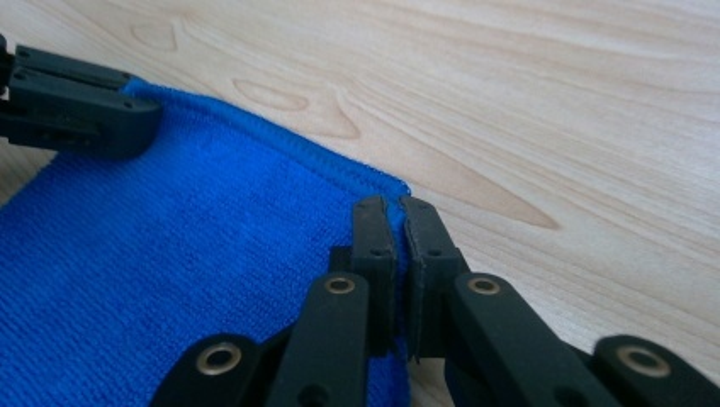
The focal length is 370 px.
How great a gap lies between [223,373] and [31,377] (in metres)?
0.074

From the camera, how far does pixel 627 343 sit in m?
0.056

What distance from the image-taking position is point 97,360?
0.090 metres

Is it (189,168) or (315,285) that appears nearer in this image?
(315,285)

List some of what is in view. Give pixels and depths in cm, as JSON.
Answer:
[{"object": "blue towel", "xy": [172, 255], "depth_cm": 10.2}]

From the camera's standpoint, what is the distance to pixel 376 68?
14.7 centimetres

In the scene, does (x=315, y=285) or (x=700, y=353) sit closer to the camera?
(x=315, y=285)

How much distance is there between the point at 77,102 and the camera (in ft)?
0.339

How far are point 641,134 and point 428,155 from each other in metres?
0.071

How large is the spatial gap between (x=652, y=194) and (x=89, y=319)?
0.166m

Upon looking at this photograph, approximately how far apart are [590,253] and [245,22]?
165mm

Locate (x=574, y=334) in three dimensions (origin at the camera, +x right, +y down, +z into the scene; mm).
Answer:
(59, 36, 100)

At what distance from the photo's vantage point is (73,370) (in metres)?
0.089

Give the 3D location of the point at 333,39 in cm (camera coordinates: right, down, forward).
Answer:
(-1.0, -7.0, 15.6)

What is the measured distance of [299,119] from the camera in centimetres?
14.1

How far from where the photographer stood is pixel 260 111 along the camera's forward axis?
0.145 meters

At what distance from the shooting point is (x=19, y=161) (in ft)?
0.488

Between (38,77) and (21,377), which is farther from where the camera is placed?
(38,77)
